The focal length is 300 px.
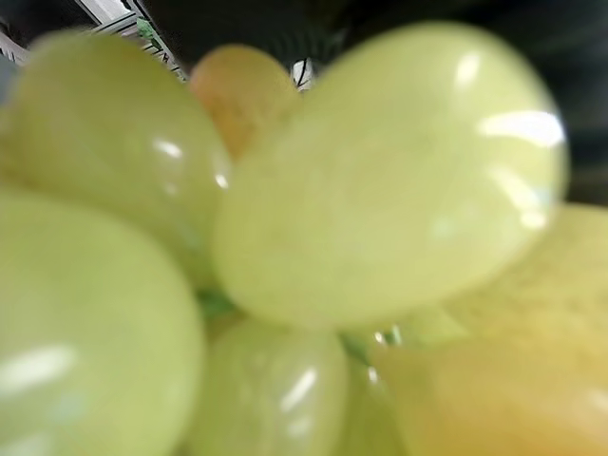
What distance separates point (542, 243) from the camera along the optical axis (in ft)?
0.208

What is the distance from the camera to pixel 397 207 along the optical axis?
0.062 m

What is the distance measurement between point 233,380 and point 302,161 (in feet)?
0.168

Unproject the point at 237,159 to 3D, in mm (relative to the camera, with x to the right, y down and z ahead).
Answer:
(-16, -19, 67)

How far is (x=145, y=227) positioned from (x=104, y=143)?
2.0cm

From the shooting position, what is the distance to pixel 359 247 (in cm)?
6.3

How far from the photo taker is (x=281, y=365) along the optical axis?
67mm

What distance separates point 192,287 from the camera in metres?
0.070

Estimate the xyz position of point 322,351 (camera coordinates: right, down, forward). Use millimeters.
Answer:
(3, 25, 69)

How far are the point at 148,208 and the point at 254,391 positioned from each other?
0.047 meters

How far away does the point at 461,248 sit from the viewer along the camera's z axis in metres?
0.063

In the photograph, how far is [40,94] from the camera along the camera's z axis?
2.63 inches

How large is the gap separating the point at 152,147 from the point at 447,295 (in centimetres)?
7.2

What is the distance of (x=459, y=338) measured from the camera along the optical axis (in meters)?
0.067

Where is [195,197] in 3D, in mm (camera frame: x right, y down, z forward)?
(-25, -11, 66)

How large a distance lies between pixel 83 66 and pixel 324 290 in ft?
0.238

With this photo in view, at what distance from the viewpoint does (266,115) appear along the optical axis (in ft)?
0.215

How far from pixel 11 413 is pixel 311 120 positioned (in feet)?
0.265
